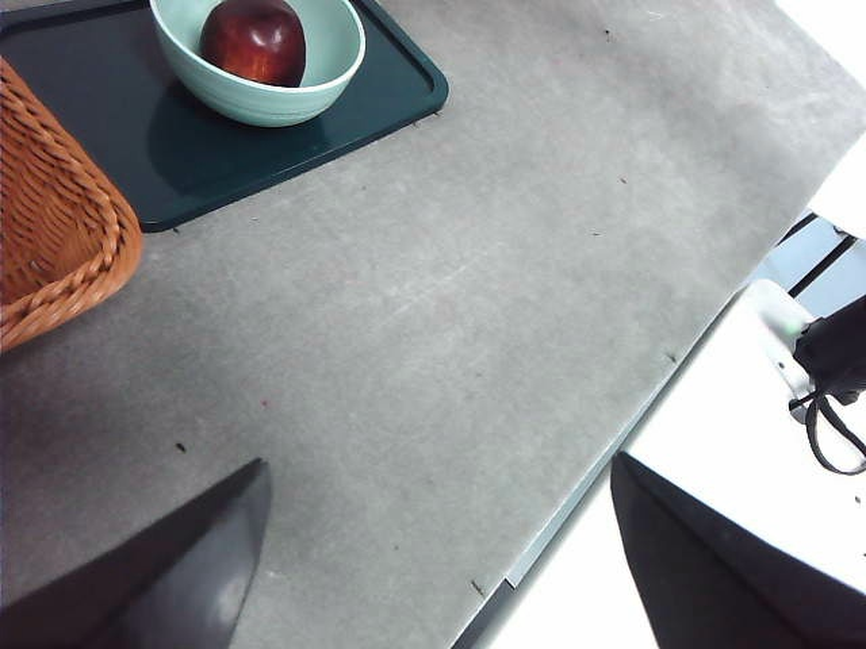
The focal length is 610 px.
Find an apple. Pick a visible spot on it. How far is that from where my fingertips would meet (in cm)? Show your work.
Where the fingertips would meet: at (448, 472), depth ≈ 12.3 cm
Apple: at (251, 37), depth ≈ 34.5 cm
Forward = object depth - fingertip depth = 34.5 - 12.3 = 22.2 cm
Right of the fingertips ≈ -10.8 cm
Down from the fingertips ≈ -19.1 cm
Total distance = sqrt(forward^2 + right^2 + down^2) = sqrt(22.2^2 + (-10.8)^2 + (-19.1)^2) = 31.2 cm
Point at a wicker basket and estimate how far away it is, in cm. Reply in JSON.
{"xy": [71, 235], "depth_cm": 27.3}
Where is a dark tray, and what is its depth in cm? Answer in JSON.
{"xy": [181, 161], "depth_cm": 35.5}
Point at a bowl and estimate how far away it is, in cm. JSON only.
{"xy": [334, 39], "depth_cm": 39.6}
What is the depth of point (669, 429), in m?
0.402
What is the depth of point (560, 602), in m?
0.321
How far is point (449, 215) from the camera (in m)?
0.418
